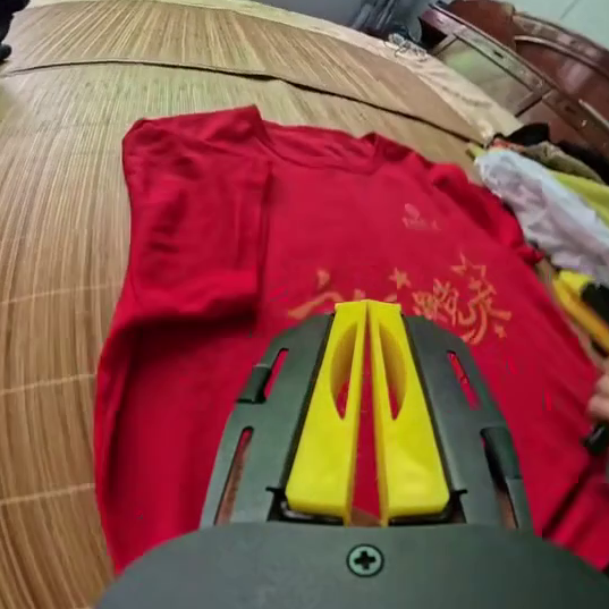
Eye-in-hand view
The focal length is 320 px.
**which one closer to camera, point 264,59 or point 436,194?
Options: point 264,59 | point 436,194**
point 436,194

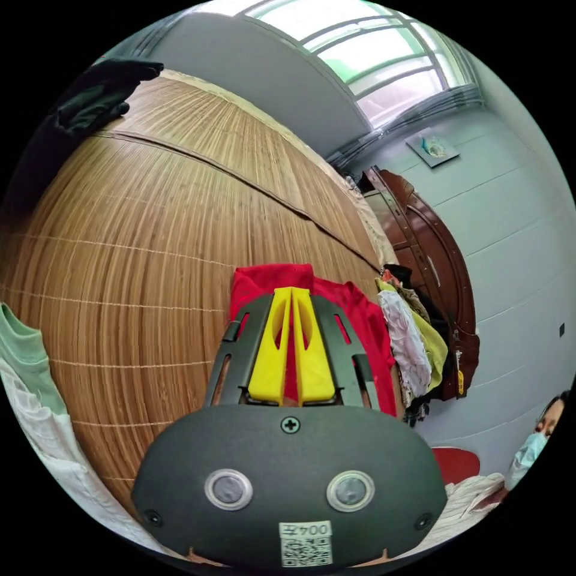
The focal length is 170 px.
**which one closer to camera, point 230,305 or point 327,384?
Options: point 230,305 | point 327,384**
point 327,384

